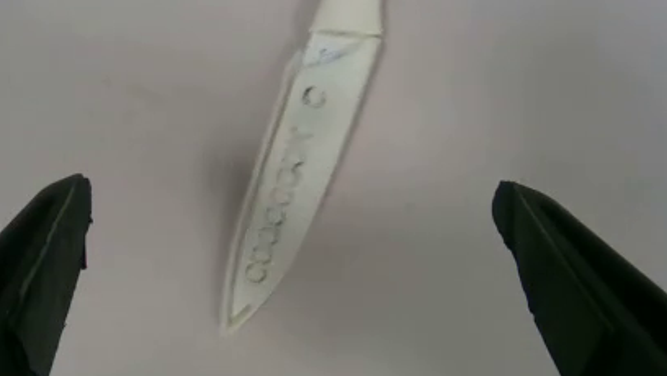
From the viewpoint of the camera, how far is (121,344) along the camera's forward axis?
0.634 feet

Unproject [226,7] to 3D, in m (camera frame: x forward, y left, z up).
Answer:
(0.198, 0.040, 0.067)

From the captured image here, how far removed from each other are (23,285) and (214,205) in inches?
4.58

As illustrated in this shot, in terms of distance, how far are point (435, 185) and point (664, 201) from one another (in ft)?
0.282

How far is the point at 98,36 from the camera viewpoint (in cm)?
19.2

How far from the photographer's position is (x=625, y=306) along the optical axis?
95mm

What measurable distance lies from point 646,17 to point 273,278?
0.554 ft

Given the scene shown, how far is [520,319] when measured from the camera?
0.212m

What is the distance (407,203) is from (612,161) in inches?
3.06

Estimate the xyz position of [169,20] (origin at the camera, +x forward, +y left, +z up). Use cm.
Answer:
(19.5, 6.1, 6.2)

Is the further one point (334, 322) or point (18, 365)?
point (334, 322)

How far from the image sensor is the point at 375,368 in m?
0.205

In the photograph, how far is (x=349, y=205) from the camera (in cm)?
20.4

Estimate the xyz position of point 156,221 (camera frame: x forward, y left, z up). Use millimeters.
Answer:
(195, 67, -13)

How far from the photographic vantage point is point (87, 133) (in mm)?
191

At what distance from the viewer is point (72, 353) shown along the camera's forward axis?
191mm

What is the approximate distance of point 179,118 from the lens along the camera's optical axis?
196mm

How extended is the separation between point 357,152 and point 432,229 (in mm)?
40

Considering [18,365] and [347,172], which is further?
[347,172]

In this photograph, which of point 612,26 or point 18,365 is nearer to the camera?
point 18,365

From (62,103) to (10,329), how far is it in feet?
0.449
